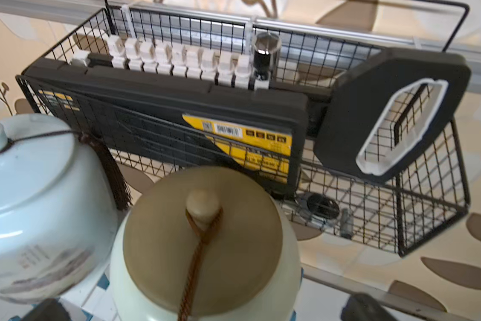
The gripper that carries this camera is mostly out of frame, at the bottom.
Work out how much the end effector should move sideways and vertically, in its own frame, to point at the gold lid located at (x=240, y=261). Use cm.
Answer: Go 2.2 cm right and 3.7 cm down.
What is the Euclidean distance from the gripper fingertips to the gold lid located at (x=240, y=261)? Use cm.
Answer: Looks like 7.2 cm.
